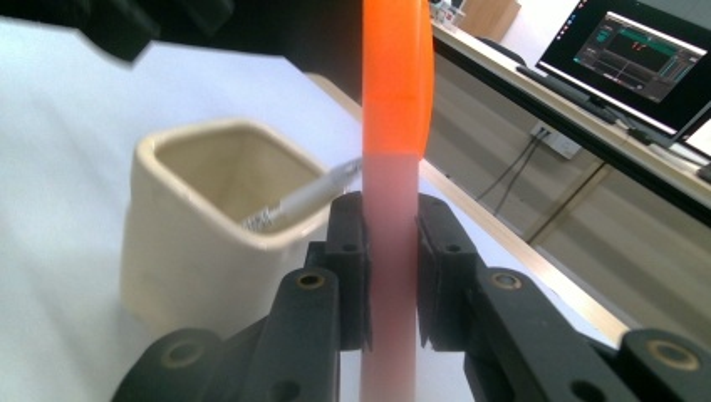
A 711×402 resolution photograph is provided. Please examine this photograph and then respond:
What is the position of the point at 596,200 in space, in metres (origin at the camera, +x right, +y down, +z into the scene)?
(0.871, -0.001, 1.307)

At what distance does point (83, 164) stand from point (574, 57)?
1793 millimetres

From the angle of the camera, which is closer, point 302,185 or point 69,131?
point 302,185

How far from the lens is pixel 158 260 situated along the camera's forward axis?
157 mm

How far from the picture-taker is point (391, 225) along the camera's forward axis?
0.285ft

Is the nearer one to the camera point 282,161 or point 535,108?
point 282,161

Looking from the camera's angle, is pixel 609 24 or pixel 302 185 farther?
pixel 609 24

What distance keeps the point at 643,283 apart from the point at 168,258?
159.6cm

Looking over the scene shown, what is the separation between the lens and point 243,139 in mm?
202

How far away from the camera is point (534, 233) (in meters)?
1.464

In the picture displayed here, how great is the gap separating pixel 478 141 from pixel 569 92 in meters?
0.445

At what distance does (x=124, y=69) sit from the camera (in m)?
0.397

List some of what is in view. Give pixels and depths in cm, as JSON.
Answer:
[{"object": "cup", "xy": [208, 243], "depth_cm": 13.7}, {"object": "lit monitor", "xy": [638, 51], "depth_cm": 141.9}, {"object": "marker", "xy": [394, 86], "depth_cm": 8.5}]

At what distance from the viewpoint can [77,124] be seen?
0.301 metres

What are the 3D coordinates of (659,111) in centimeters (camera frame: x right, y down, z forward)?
(120.6, -35.3, 143.1)

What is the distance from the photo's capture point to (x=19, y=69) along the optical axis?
326 millimetres

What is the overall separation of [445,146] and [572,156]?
48.2 centimetres

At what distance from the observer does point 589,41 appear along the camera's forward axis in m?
1.490
